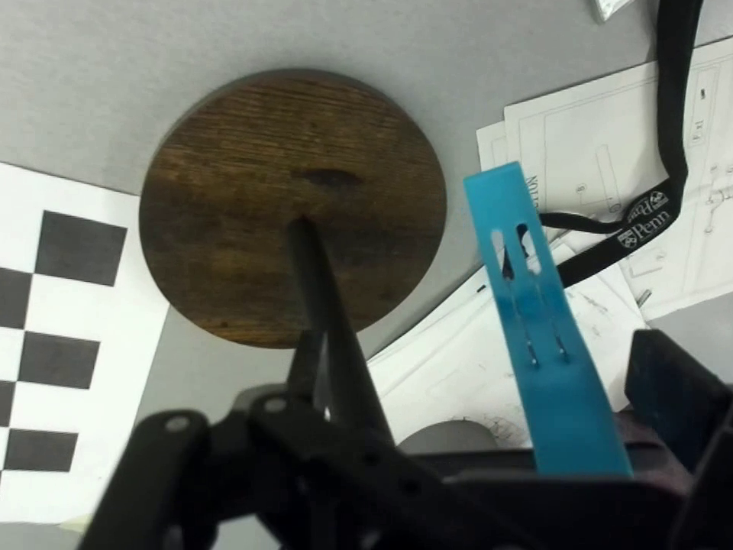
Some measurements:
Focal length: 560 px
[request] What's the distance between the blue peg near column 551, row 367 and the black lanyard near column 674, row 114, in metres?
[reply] 0.242 m.
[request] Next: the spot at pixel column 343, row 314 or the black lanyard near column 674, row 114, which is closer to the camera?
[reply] The spot at pixel column 343, row 314.
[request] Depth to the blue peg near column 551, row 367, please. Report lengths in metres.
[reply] 0.159 m.
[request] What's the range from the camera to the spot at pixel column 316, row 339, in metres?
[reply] 0.146 m.
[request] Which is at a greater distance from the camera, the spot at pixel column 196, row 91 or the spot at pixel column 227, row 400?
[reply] The spot at pixel column 227, row 400.
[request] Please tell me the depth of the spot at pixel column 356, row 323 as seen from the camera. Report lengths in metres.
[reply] 0.347 m.
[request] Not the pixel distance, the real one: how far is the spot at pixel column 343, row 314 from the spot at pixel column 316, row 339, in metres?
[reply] 0.092 m.
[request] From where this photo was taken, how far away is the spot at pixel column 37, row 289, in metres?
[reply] 0.301 m.
